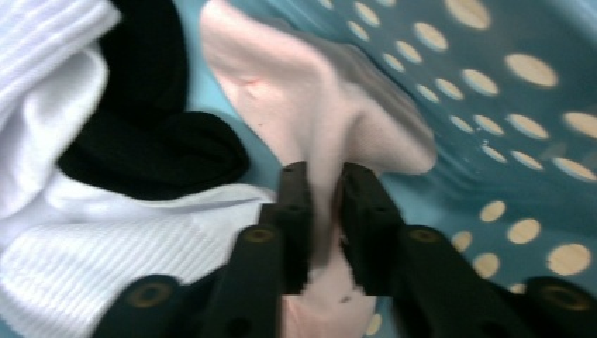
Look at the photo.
1. How far is the white sock seen at [64, 233] from the black sock seen at [162, 148]?
58 millimetres.
2. What distance separates the white sock seen at [64, 233] from the camera?
120 millimetres.
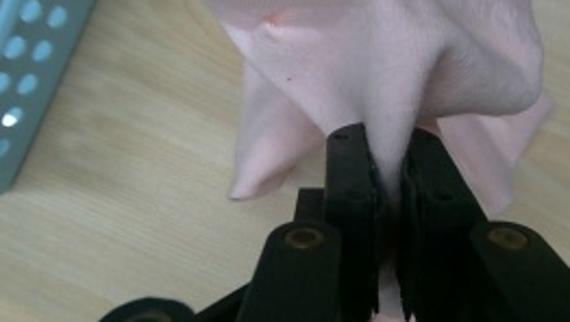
3. How far is the wooden table seen at [94, 233] from point [190, 33]?
103 millimetres.
4. What distance separates the wooden table seen at [94, 233] from the camera?
231 millimetres.
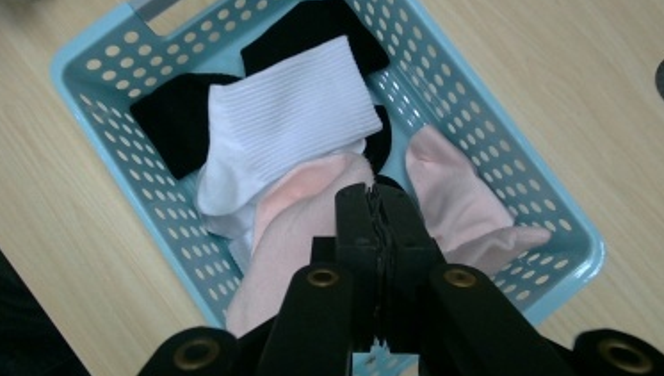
5. How far is the white ribbed sock seen at [287, 123] from point [394, 205]?
188 millimetres.
6. What distance separates the white ribbed sock seen at [287, 123] from the camera?
271 millimetres.
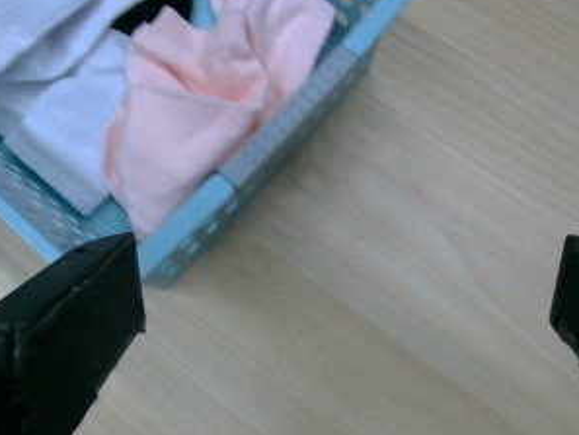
7. How far is point [305, 424] from point [342, 116]?
180 millimetres.
8. What distance separates point [336, 207] from the camera?
251 millimetres.
